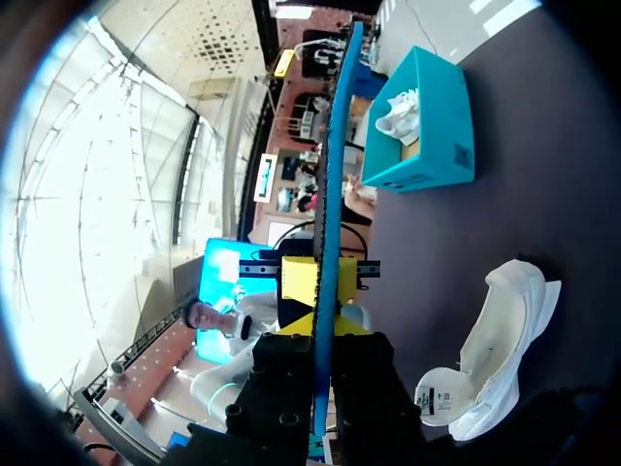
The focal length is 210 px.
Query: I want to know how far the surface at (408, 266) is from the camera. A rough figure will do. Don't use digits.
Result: fifty-five centimetres
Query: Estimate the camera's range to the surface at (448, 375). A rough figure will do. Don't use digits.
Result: seventeen centimetres
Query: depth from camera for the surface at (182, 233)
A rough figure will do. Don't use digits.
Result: four hundred ninety-six centimetres
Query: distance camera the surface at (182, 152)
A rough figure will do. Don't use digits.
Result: four hundred forty-six centimetres
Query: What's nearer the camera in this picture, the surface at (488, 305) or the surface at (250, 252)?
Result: the surface at (488, 305)
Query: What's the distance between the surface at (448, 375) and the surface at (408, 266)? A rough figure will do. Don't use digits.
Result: forty centimetres
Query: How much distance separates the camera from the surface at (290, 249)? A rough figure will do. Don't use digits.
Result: twenty-one centimetres
